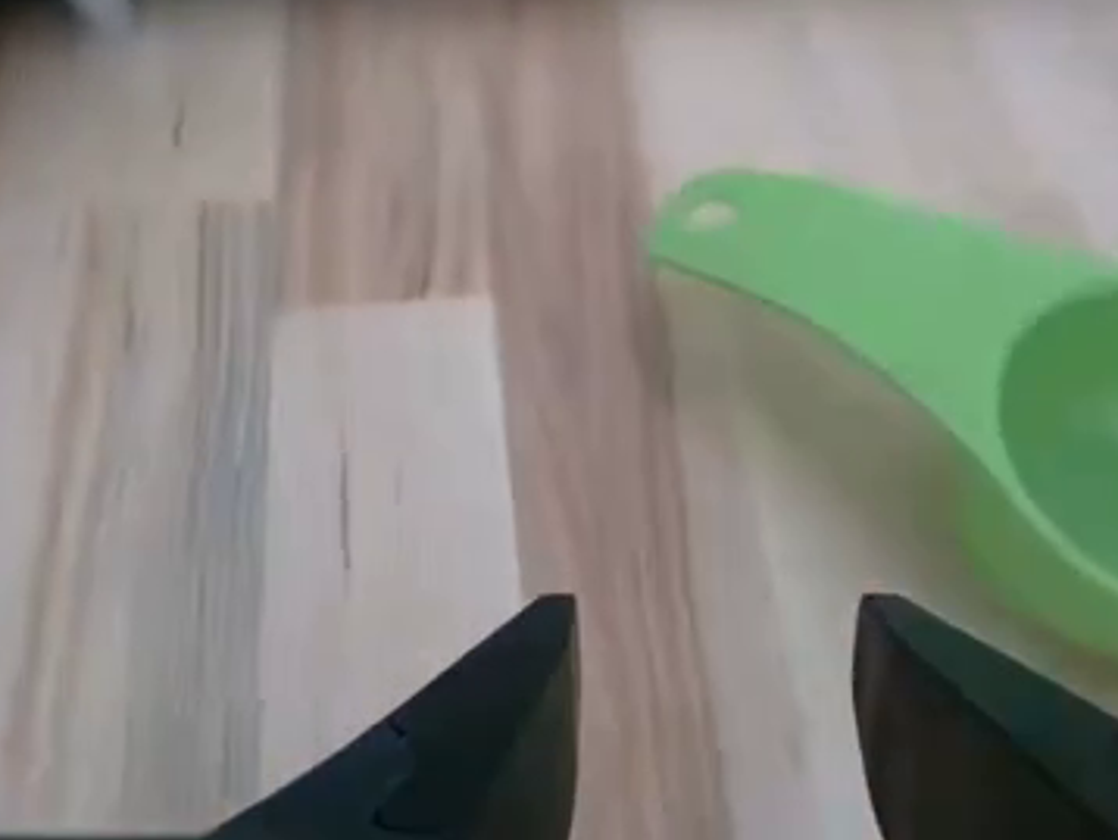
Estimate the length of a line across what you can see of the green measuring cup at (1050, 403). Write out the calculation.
Real size ≈ 5.9 cm
Opposite edges: (1003, 596), (1086, 256)
Size in pixels = √((1086 - 1003)² + (596 - 256)²) = 350 px
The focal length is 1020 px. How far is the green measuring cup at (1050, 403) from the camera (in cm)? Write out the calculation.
Depth = focal length × real size / size in pixels = 1020 × 5.9 / 350 = 17.2 cm
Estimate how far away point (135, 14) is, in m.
0.241
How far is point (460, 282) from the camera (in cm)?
20.6
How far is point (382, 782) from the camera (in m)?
0.066
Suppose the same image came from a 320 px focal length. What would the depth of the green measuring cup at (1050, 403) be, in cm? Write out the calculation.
Depth = focal length × real size / size in pixels = 320 × 5.9 / 350 = 5.4 cm
